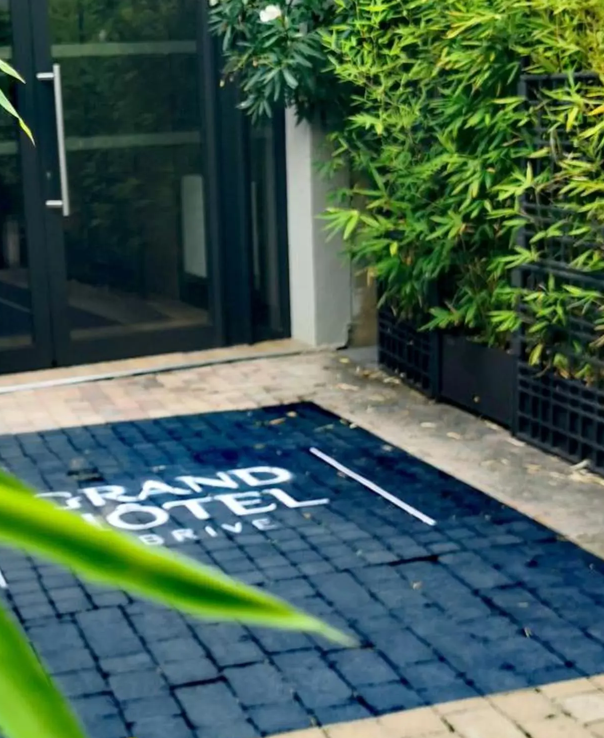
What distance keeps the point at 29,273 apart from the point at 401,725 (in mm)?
3800

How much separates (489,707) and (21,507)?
2.72 m

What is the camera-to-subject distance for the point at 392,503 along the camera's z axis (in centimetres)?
435

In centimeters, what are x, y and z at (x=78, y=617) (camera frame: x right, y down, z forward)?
(-65, 72, 348)

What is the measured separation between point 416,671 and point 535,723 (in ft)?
1.17

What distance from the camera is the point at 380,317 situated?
626cm

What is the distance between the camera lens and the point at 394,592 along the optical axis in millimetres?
3620

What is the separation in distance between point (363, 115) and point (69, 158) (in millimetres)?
1622

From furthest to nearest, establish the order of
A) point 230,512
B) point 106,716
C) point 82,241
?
point 82,241 > point 230,512 > point 106,716

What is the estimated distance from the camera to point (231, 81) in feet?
20.5

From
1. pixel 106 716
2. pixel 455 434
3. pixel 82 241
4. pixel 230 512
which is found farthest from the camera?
pixel 82 241

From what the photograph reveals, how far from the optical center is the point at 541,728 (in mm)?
2901

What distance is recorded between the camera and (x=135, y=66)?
6.14 m

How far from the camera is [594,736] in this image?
287cm

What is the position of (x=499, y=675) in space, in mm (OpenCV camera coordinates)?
(496, 774, 3148)

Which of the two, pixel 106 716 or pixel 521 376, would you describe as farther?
pixel 521 376

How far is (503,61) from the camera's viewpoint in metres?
4.72

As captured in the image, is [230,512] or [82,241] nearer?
[230,512]

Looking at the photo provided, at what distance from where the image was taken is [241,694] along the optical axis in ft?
10.0

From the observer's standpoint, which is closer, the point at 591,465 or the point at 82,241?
the point at 591,465

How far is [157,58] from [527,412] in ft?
9.02

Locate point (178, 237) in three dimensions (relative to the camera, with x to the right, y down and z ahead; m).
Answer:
(-0.68, -0.73, 6.49)

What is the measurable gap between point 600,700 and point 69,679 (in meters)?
1.33
